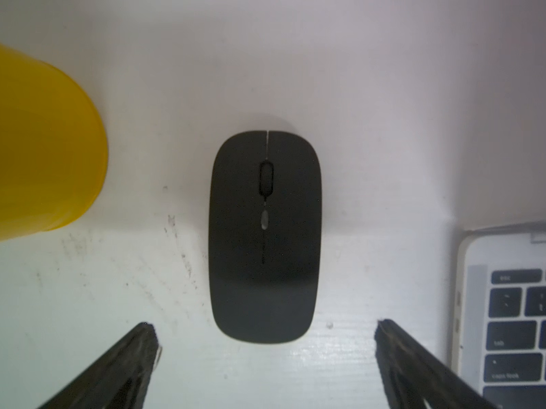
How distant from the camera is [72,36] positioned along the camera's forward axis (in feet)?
0.41

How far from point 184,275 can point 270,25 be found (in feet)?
0.47

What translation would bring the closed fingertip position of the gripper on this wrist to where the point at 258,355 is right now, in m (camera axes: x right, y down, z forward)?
(-0.007, 0.039, 0.048)

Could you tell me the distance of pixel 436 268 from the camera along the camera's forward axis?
0.14 metres

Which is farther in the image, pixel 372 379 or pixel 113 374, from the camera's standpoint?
pixel 372 379

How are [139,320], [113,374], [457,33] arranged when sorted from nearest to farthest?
[113,374]
[457,33]
[139,320]

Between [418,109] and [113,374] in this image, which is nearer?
[113,374]

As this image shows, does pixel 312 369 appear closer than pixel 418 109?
No

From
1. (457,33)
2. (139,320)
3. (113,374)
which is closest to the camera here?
(113,374)

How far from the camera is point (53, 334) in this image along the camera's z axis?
0.14 meters

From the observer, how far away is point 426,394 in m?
0.07

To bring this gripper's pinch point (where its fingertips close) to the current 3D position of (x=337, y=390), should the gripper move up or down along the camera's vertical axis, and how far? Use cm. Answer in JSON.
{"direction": "down", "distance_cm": 5.9}

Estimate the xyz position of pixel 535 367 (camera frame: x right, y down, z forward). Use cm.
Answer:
(14.7, 8.6, 13.4)

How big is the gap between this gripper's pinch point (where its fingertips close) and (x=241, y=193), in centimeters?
5.9

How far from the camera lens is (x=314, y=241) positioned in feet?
0.38

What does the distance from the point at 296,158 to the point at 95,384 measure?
0.11 metres

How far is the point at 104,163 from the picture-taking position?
5.07 inches

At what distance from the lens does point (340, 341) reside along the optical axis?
0.14 metres

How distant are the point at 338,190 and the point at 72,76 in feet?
0.53

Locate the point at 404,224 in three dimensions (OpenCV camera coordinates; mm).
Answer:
(74, 11, 132)

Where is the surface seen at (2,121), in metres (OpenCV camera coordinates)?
(-0.095, -0.028, 0.078)

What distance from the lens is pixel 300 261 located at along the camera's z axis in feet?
0.39

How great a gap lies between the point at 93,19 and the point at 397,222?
0.655 feet

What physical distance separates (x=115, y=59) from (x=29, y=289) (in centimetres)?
14.3

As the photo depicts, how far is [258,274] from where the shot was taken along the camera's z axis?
118 millimetres

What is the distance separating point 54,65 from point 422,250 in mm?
231

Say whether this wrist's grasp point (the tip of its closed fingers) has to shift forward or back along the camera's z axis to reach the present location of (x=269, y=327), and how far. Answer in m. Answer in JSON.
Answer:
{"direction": "forward", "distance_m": 0.029}
